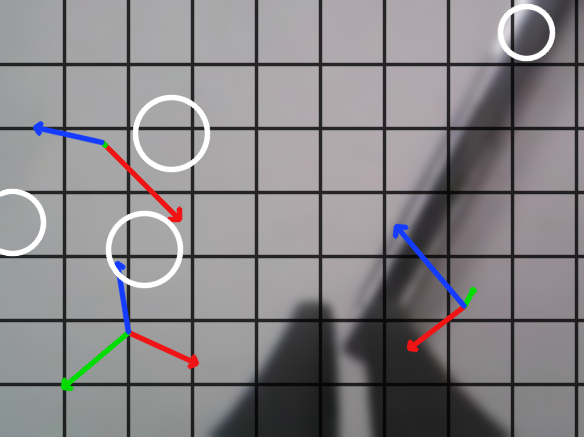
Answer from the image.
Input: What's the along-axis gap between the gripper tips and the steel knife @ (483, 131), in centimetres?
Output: 6 centimeters
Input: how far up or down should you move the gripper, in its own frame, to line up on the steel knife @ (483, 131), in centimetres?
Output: 3 centimeters up
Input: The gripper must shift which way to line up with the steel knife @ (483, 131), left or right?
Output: Right
